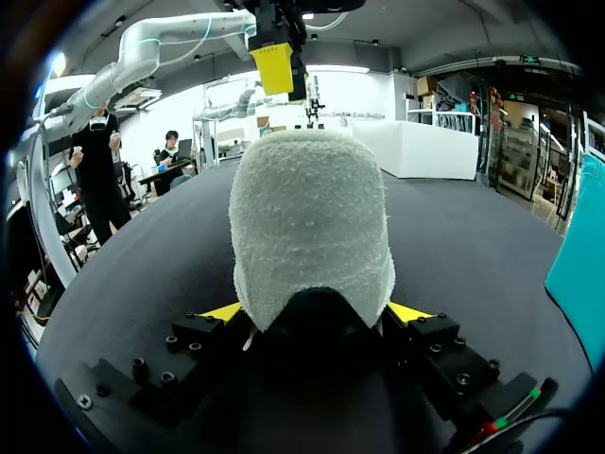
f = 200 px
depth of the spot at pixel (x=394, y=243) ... 8.1 inches.
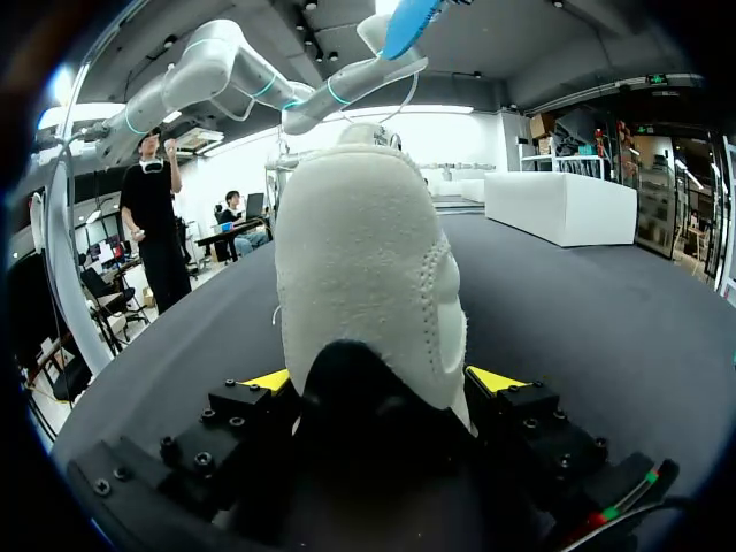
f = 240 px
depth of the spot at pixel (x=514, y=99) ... 132.2 inches.
